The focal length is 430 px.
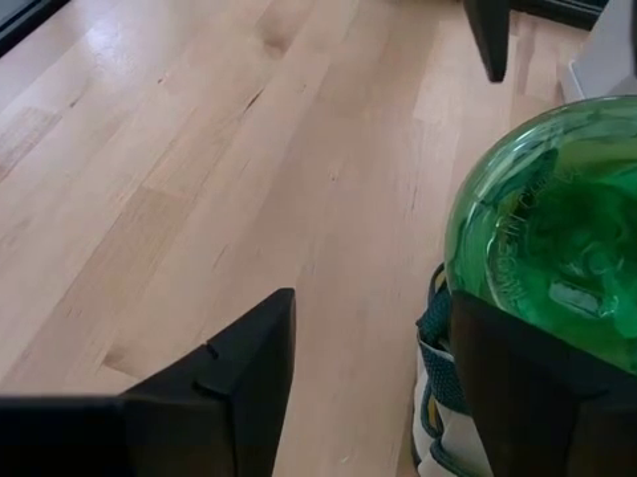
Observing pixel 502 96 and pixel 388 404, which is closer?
pixel 388 404

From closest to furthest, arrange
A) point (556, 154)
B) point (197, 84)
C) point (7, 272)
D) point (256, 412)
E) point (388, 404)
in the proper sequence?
point (256, 412) < point (556, 154) < point (388, 404) < point (7, 272) < point (197, 84)

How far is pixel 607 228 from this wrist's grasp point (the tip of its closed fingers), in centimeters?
7.7

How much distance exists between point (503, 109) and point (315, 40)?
8.22 inches

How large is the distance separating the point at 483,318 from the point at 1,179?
14.49 inches

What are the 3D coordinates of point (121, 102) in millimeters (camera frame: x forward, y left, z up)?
(382, 172, 119)

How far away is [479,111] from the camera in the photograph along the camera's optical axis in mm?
420

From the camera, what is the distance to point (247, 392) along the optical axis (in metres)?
0.067

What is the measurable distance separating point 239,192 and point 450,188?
17.6 cm

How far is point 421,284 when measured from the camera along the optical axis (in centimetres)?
31.2

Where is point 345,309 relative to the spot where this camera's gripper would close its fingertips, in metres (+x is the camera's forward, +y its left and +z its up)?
(0.188, -0.004, -0.031)

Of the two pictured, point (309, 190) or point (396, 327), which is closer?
point (396, 327)

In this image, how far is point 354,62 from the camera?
442 millimetres

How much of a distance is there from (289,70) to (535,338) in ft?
1.317

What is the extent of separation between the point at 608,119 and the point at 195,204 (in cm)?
27.5

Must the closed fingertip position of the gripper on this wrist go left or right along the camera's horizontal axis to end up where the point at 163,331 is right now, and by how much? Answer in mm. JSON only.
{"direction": "left", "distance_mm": 113}

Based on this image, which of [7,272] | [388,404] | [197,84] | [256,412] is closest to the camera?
[256,412]

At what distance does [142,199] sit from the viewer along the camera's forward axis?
33.0 cm

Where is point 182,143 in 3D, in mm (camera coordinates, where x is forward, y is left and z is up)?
(363, 113, 79)

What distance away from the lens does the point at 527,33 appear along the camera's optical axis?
506 mm

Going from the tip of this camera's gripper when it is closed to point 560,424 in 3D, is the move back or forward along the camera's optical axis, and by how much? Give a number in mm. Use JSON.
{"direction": "back", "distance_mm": 47}

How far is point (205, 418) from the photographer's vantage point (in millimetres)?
52

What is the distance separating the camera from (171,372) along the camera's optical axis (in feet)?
0.216

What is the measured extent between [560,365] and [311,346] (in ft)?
0.738

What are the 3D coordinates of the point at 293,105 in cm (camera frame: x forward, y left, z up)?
(40.0, 2.2, 12.4)

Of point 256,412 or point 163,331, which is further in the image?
point 163,331

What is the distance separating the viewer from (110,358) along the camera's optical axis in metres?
0.266
